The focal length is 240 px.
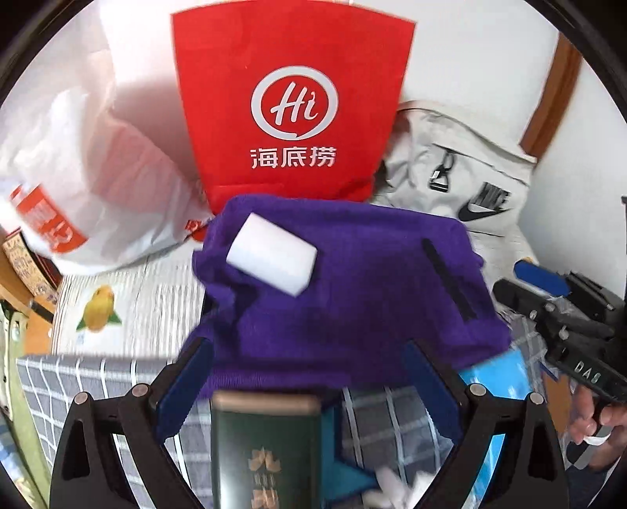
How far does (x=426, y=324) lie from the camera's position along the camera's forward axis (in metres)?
0.25

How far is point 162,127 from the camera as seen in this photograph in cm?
24.1

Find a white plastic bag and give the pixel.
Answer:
(98, 176)

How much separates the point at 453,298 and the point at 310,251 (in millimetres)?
195

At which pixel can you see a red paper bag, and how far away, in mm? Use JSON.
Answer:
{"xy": [290, 117], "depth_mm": 208}

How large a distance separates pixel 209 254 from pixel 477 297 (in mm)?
327

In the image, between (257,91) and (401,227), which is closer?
(257,91)

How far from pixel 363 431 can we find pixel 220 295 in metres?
0.19

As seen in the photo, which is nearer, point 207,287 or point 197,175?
point 207,287

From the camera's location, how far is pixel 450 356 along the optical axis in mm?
226

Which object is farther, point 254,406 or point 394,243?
point 394,243

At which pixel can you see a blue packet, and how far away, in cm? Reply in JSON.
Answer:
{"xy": [497, 376], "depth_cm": 16.9}

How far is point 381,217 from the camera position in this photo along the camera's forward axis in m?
0.31

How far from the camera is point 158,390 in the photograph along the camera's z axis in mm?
65

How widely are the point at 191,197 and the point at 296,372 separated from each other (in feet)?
0.84

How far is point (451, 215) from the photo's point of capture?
315 mm

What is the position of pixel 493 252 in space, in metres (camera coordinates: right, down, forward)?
(0.330, -0.035, 0.340)

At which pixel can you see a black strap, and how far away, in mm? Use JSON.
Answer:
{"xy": [446, 282], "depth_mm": 287}

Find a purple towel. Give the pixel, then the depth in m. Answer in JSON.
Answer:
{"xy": [352, 282], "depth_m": 0.274}

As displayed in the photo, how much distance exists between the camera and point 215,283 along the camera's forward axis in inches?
8.48

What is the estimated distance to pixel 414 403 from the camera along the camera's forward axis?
0.21m

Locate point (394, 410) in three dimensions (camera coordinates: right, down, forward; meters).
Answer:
(0.085, 0.139, 0.203)

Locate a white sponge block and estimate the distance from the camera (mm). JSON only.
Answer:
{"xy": [272, 258], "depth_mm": 234}
